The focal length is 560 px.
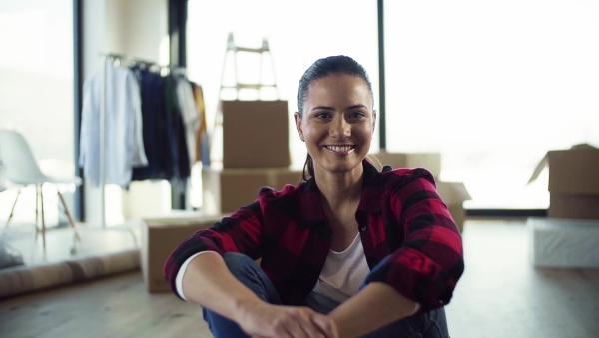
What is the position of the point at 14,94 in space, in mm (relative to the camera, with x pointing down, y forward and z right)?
(-545, 4113, -2090)

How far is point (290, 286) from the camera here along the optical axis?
1.18 metres

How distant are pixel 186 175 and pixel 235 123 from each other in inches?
43.8

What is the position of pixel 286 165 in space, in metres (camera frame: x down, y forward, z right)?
(-0.02, 3.10, -0.07)

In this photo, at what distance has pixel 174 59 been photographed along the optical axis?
5301mm

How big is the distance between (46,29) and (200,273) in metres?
4.10

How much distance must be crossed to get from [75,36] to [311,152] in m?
4.08

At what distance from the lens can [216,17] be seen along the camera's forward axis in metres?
5.28

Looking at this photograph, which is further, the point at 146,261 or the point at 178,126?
the point at 178,126

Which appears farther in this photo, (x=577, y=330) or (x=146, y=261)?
(x=146, y=261)

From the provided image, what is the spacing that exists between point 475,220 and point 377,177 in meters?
3.74

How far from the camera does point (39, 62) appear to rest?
437 cm

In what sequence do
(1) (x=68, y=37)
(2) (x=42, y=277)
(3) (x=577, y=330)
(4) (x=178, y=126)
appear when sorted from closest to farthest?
(3) (x=577, y=330) → (2) (x=42, y=277) → (4) (x=178, y=126) → (1) (x=68, y=37)

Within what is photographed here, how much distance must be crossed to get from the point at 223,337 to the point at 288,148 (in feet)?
6.96

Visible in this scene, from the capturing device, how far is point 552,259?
287cm

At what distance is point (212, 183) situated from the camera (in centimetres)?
313

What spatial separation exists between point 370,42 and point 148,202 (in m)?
2.45

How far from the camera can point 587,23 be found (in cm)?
444

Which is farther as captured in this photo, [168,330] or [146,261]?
[146,261]

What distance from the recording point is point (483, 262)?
3.00m

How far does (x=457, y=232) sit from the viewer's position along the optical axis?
992mm

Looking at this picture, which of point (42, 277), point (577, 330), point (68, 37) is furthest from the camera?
point (68, 37)

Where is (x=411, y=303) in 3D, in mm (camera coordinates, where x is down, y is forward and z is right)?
(214, 894, 179)
